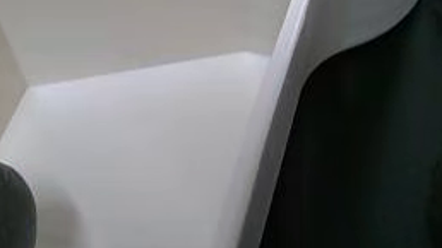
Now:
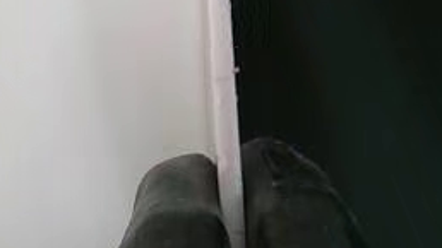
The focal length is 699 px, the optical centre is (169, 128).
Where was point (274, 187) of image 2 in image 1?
on the gripper
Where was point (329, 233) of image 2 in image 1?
on the gripper
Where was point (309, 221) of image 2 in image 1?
on the gripper
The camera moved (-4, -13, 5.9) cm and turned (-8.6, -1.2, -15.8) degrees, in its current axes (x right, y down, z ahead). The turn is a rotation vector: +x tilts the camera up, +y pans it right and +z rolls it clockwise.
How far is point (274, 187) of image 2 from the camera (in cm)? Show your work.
Match in image 1: it moves with the camera, so can't triangulate
Depth ≈ 7.7 cm
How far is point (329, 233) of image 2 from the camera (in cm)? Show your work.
Match in image 1: it moves with the camera, so can't triangulate
Depth ≈ 6.9 cm
